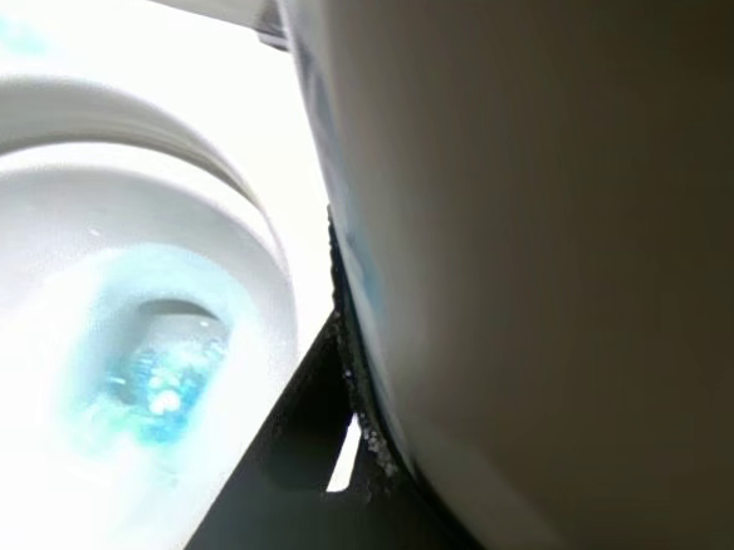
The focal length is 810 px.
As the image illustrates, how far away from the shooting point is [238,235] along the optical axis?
50.8 cm

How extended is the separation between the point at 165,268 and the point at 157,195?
7.6 cm

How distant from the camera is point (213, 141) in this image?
423 millimetres

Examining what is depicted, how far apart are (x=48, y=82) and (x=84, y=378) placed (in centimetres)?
21.4

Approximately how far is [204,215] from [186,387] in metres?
0.14

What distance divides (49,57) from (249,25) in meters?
0.10

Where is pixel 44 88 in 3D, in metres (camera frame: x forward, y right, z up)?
(0.451, -0.161, 0.095)

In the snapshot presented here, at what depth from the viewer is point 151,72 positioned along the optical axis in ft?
1.43

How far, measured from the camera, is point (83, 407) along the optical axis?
0.57 meters

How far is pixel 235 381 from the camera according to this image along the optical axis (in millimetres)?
562

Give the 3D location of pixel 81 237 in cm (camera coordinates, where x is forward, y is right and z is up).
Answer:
(55.0, -17.6, 2.3)

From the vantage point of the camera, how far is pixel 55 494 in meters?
0.55

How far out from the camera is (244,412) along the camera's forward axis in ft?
1.77

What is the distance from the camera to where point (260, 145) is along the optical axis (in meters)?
0.42

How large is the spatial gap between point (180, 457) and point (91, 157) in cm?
20.0

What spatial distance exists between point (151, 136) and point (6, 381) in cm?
19.5

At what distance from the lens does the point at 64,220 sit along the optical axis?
1.765 ft

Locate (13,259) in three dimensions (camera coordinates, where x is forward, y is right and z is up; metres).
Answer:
(0.536, -0.210, 0.009)
